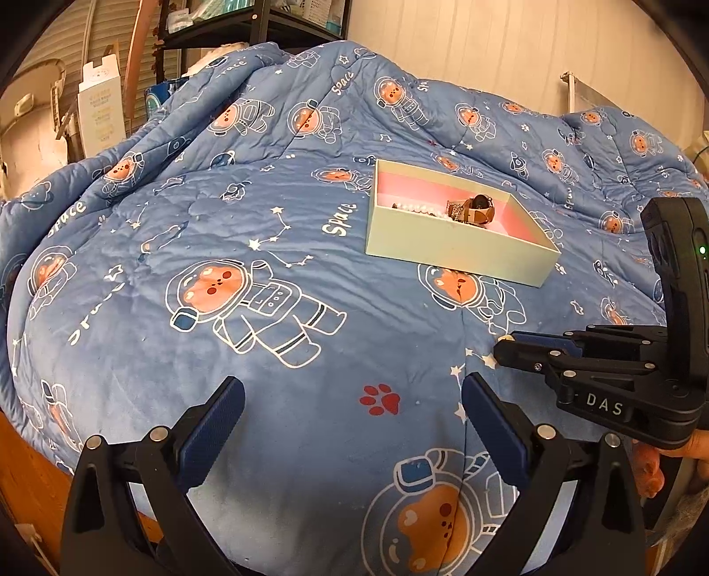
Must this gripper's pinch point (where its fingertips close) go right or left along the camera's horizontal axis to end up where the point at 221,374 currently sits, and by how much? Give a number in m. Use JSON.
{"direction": "left", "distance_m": 0.073}

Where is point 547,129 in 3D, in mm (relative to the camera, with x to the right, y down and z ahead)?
(499, -434, 460)

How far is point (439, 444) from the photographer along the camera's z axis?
121 mm

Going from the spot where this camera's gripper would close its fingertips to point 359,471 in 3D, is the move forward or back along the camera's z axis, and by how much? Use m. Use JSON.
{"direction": "back", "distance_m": 0.024}

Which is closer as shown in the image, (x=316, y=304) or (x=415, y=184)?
(x=316, y=304)

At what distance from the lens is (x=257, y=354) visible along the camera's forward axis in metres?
0.147

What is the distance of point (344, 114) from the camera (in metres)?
0.426

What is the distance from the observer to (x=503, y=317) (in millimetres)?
203

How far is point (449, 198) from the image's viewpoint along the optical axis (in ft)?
1.094

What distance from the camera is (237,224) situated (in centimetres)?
24.8

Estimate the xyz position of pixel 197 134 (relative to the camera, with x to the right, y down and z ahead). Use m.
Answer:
(-0.268, -0.281, 0.346)

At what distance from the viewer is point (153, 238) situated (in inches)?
8.64

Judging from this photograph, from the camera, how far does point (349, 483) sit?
10.2cm

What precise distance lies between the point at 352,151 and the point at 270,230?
29.5 centimetres

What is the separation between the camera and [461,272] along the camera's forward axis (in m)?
0.245

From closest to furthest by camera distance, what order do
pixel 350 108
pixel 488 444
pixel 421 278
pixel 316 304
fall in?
pixel 488 444 → pixel 316 304 → pixel 421 278 → pixel 350 108

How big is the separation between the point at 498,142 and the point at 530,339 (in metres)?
0.521

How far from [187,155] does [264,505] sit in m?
0.467

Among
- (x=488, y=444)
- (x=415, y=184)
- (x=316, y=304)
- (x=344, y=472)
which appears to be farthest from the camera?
(x=415, y=184)

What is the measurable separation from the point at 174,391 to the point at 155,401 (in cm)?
1.4

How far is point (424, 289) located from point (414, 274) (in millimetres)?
19

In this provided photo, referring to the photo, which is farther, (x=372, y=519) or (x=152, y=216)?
(x=152, y=216)

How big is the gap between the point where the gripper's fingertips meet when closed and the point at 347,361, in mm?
21

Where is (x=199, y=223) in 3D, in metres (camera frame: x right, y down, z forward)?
(-0.162, -0.079, 0.245)

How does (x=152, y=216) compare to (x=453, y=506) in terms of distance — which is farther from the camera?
(x=152, y=216)

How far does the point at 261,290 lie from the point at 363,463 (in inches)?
5.16

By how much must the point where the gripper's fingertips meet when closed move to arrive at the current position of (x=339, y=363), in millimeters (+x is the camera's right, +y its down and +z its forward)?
(-8, 2, 19)
